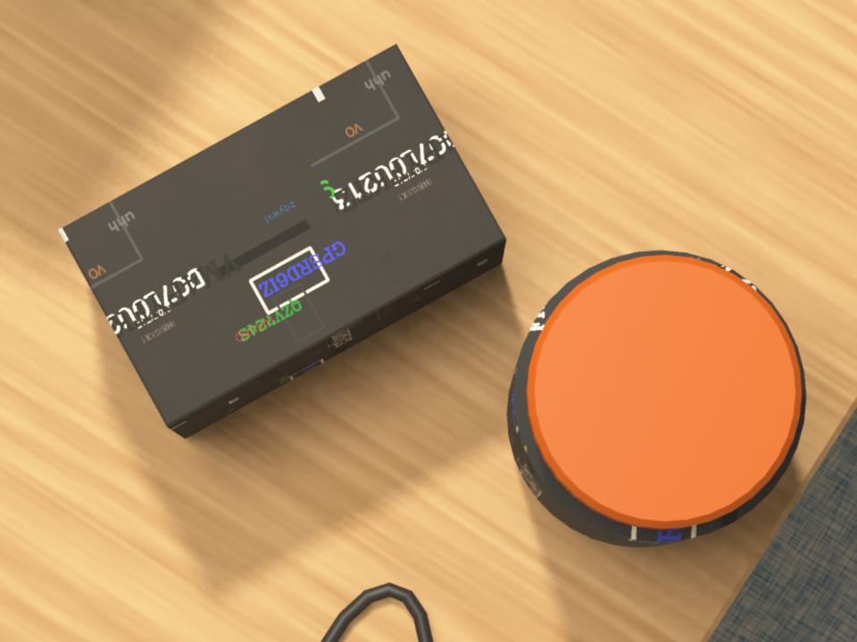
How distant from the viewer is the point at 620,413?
92.1 cm

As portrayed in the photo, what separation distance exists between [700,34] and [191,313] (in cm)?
19.8

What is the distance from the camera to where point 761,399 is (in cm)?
92.1

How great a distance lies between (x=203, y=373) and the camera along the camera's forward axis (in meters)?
0.976

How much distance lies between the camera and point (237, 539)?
1044mm

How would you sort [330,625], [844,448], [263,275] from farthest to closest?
1. [844,448]
2. [330,625]
3. [263,275]

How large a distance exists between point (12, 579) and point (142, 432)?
6.2cm

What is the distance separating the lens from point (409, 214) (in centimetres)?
98.0

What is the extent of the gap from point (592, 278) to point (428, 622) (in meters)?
0.162

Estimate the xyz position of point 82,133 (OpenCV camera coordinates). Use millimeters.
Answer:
(-111, -60, 1055)

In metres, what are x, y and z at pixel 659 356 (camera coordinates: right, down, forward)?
(0.065, 0.010, 0.922)

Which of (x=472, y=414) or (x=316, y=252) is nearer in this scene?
(x=316, y=252)

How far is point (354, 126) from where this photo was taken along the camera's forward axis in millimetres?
982

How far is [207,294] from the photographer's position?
0.978m

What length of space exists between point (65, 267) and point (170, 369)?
9.1cm

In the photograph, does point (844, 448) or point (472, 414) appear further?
point (844, 448)

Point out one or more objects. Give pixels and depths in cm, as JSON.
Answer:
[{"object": "box", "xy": [286, 242], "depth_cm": 97.9}]

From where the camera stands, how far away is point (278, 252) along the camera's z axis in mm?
979
